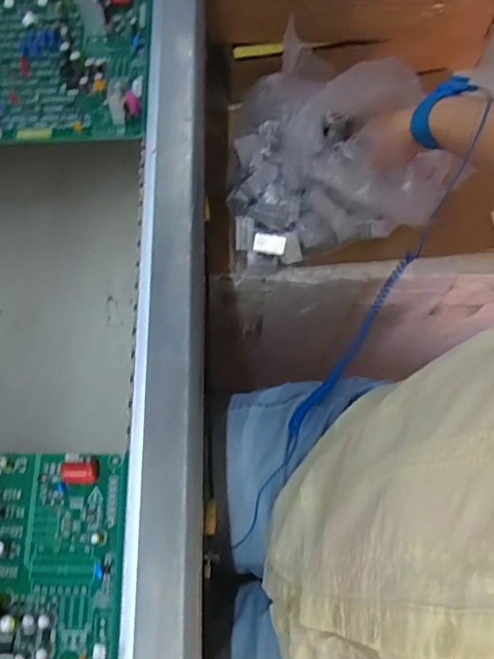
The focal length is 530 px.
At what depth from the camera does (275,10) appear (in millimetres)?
683

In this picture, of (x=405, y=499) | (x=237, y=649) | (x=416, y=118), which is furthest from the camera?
(x=416, y=118)

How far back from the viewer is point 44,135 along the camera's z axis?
1.526 feet

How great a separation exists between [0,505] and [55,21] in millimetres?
442

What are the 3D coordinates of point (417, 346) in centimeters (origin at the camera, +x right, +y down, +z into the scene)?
(25.7, 2.9, 84.0)

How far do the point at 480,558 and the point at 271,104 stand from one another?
55.5 cm

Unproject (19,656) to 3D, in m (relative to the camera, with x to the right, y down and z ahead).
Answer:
(-0.137, 0.197, 0.298)

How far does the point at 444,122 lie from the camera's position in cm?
53.2

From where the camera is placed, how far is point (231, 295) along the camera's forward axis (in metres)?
0.695

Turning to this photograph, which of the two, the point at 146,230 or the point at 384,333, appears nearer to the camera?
the point at 146,230

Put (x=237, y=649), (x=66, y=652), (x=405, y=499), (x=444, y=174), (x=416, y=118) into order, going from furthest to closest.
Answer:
(x=444, y=174)
(x=416, y=118)
(x=237, y=649)
(x=66, y=652)
(x=405, y=499)

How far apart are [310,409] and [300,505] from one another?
12.2 centimetres

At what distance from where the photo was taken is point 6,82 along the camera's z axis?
481mm

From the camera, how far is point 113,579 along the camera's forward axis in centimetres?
32.8

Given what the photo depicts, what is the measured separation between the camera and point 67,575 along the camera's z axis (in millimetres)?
327

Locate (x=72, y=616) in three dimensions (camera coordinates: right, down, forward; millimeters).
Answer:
(-110, 183, 318)

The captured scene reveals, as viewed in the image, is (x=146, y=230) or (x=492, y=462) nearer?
(x=492, y=462)

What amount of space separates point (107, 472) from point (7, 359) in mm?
201

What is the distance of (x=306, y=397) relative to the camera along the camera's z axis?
52.1cm

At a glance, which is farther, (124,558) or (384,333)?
(384,333)

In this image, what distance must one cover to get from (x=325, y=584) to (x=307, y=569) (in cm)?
2.7

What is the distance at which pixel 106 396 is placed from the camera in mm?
470

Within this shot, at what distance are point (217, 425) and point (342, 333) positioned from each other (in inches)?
11.94
